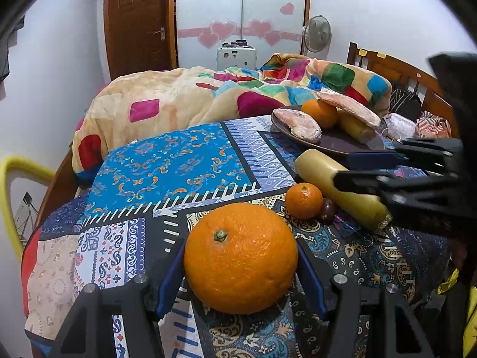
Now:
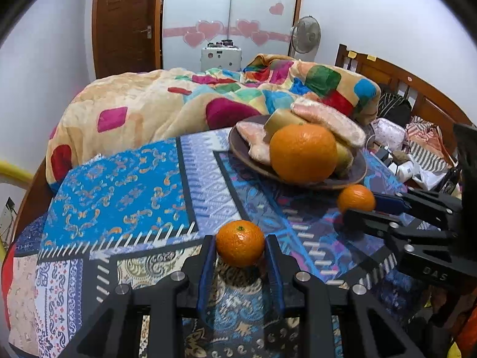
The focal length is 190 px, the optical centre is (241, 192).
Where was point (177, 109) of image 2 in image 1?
[208, 101]
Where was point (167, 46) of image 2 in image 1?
[182, 47]
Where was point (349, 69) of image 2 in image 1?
[360, 66]
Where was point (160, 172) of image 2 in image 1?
[213, 146]
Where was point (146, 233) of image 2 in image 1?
[213, 191]
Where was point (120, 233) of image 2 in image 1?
[185, 192]
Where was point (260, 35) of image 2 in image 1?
[272, 35]
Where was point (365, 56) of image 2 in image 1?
[375, 53]
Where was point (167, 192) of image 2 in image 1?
[225, 160]
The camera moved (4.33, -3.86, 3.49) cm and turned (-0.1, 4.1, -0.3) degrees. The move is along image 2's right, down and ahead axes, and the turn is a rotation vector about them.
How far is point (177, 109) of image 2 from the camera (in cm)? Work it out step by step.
Match in image 1: (208, 101)
Lens distortion: too large to triangulate
Depth by eye ≈ 44.2 cm
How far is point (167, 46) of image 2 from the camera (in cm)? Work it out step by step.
Match in image 1: (182, 47)
Lens distortion: too large to triangulate
Depth by eye ≈ 135.0 cm
